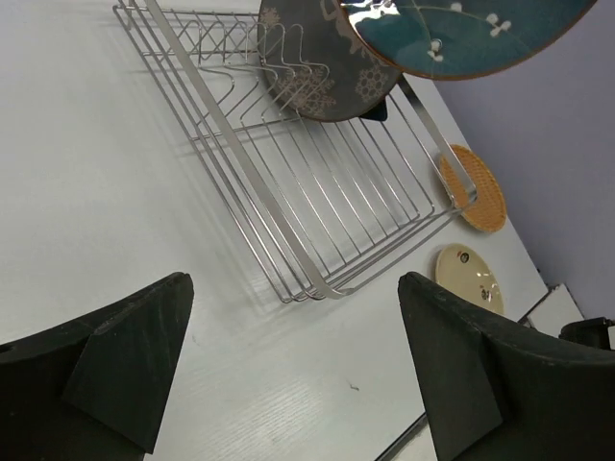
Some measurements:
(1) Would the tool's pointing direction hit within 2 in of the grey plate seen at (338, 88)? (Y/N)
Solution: N.
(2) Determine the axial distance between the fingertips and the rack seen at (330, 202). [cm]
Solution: 25.8 cm.
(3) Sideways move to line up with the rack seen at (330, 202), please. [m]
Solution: 0.032 m to the right.
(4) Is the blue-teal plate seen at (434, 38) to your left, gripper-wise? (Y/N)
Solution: N.
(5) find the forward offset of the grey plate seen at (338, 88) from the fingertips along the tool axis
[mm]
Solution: 327 mm.
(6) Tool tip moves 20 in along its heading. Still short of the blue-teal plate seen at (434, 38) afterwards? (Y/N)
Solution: N.
